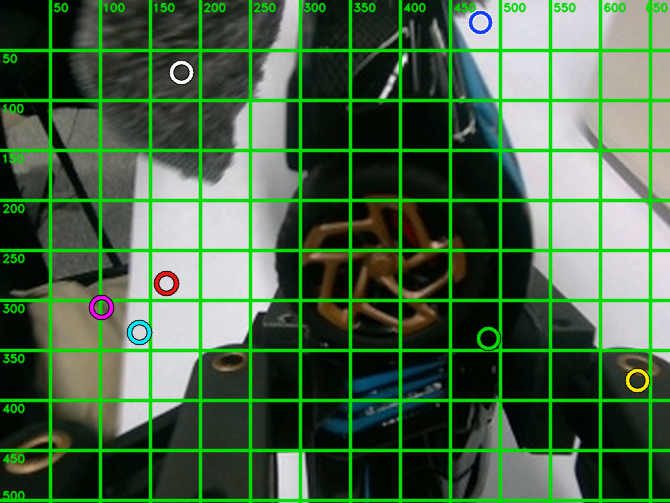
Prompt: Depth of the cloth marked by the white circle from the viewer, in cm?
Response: 11 cm

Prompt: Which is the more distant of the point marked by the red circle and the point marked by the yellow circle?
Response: the point marked by the red circle

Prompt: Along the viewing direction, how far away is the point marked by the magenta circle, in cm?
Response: 33 cm

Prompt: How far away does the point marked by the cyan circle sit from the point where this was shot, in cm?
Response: 21 cm

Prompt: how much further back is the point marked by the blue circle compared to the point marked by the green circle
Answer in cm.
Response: 33 cm

